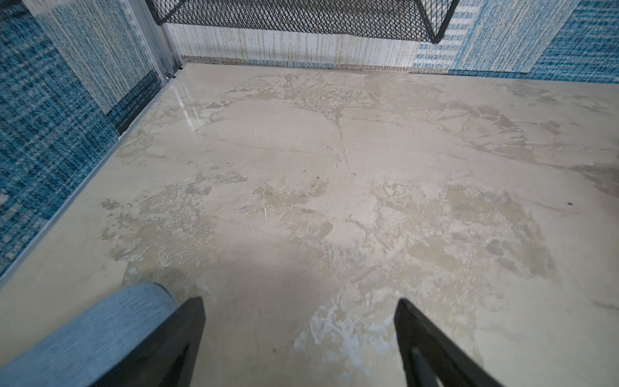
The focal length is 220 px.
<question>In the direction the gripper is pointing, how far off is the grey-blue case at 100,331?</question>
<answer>0.4 inches</answer>
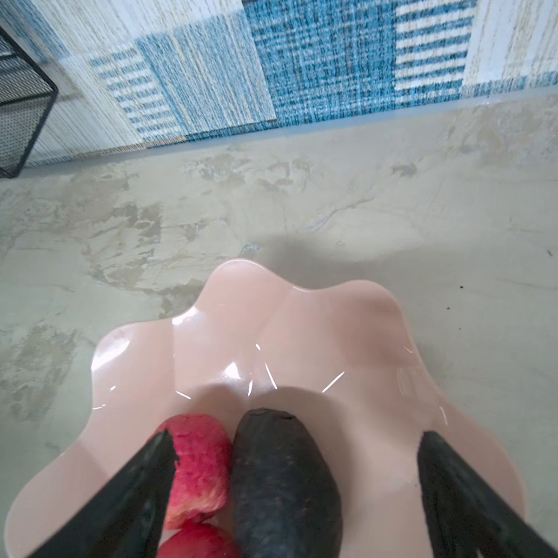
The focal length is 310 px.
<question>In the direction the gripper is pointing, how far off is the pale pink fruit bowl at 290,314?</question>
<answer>4.7 inches</answer>
